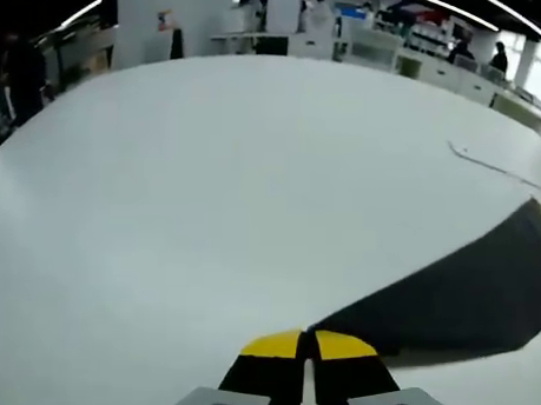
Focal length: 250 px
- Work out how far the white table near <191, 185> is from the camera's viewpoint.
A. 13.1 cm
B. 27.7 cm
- B
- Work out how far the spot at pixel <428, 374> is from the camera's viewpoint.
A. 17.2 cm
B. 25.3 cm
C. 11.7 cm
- C
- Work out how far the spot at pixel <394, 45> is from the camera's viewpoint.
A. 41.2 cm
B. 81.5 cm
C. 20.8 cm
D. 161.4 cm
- D
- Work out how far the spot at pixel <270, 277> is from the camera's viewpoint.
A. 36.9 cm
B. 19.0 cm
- B
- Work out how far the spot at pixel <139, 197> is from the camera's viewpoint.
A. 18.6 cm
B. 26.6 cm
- B
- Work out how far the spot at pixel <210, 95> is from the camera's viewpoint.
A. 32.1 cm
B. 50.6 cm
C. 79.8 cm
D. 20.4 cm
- B
